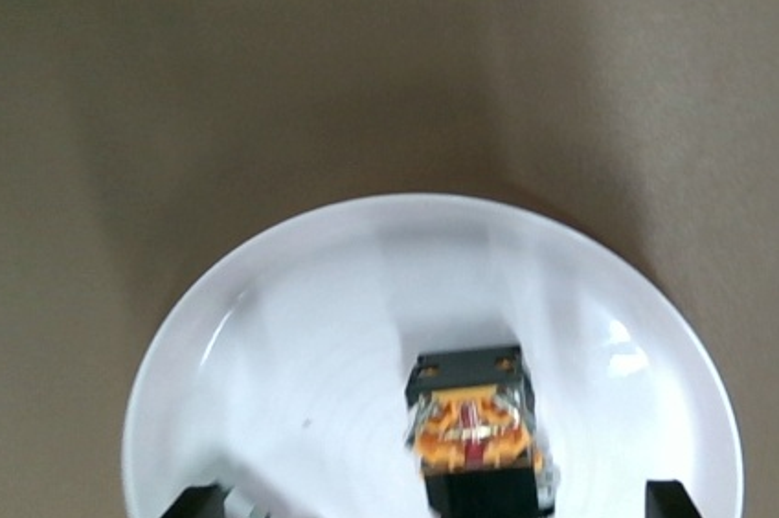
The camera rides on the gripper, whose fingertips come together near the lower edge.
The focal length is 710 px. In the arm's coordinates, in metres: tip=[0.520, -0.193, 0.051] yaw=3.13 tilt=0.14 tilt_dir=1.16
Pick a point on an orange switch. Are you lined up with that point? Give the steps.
Orange switch: pixel (478, 436)
Spot straight below the gripper: (447, 428)
Offset right in the image: about 0.009 m
Offset up in the image: about -0.002 m
Image right, in the arm's axes = (cos(yaw), sin(yaw)) = (cos(3.13), sin(3.13)) = (-1.000, 0.012)
Image up, in the arm's axes = (-sin(yaw), cos(yaw)) = (-0.012, -1.000)
Move = offset right * image right + offset up * image up = 0.009 * (-1.000, 0.012) + (-0.002) * (-0.012, -1.000) = (-0.009, 0.002) m
New position = tip + move = (0.520, -0.193) + (-0.009, 0.002) = (0.511, -0.191) m
Length of the move = sqrt((-0.009)^2 + 0.002^2) = 0.009 m
Lined up (within 0.02 m)? 0.009 < 0.02, so yes
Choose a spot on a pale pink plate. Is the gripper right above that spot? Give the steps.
Pale pink plate: pixel (662, 381)
Spot straight below the gripper: (447, 428)
Offset right in the image: about 0.062 m
Offset up in the image: about 0.004 m
Image right, in the arm's axes = (cos(yaw), sin(yaw)) = (cos(3.13), sin(3.13)) = (-1.000, 0.012)
Image up, in the arm's axes = (-sin(yaw), cos(yaw)) = (-0.012, -1.000)
Move = offset right * image right + offset up * image up = 0.062 * (-1.000, 0.012) + 0.004 * (-0.012, -1.000) = (-0.062, -0.003) m
New position = tip + move = (0.520, -0.193) + (-0.062, -0.003) = (0.458, -0.196) m
Length of the move = sqrt((-0.062)^2 + (-0.003)^2) = 0.062 m
Lined up (within 0.02 m)? 0.062 >= 0.02, so no
